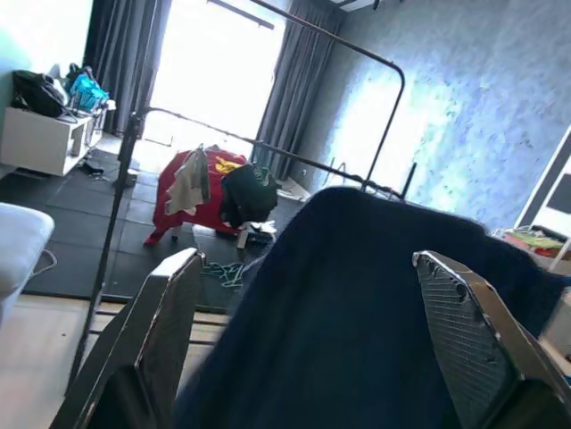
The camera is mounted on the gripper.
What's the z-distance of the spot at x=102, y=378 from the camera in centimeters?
About 6.3 centimeters.
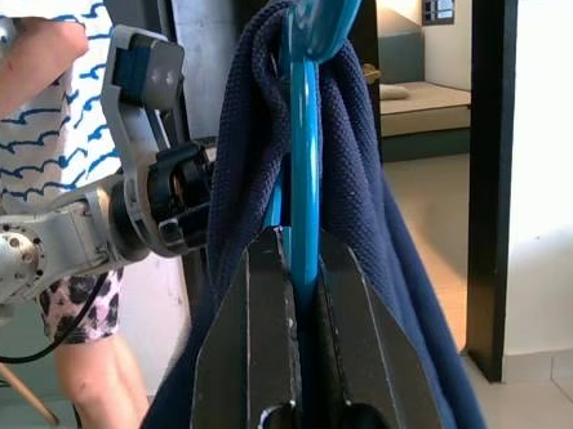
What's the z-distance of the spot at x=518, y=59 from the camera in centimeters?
About 116.6 centimeters.
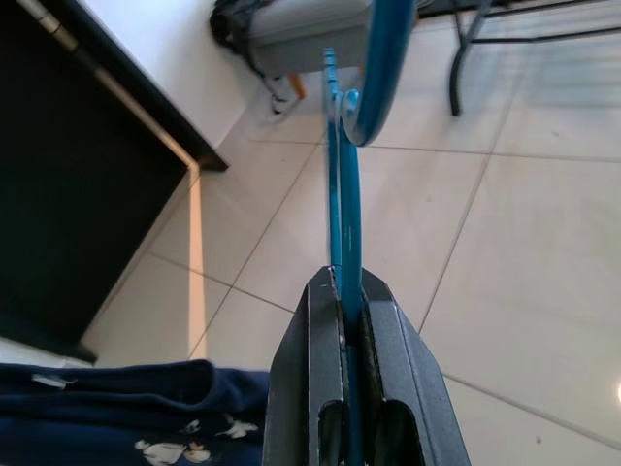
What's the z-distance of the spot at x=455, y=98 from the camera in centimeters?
About 98.0 centimeters.
